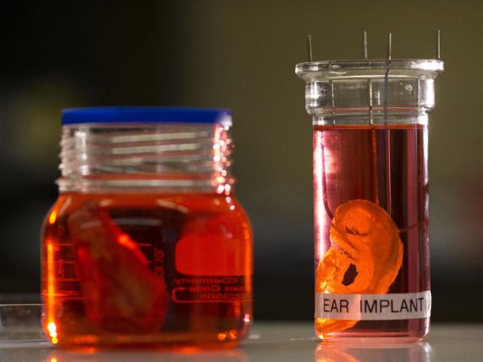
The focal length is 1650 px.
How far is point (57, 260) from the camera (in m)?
0.733
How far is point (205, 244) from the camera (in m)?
0.728
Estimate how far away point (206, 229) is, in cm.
72.7
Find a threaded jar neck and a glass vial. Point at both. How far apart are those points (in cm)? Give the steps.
Threaded jar neck: pixel (145, 157), depth ≈ 74.2 cm
Glass vial: pixel (371, 195), depth ≈ 74.7 cm
Gap in the image plane ≈ 10.3 cm
Depth gap = 74.7 - 74.2 = 0.5 cm
Total distance = sqrt(gap in the image plane^2 + depth gap^2) = sqrt(10.3^2 + 0.5^2) = 10.3 cm
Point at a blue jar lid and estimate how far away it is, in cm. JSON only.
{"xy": [145, 114], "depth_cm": 73.1}
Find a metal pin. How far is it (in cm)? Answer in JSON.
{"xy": [387, 127], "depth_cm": 75.4}
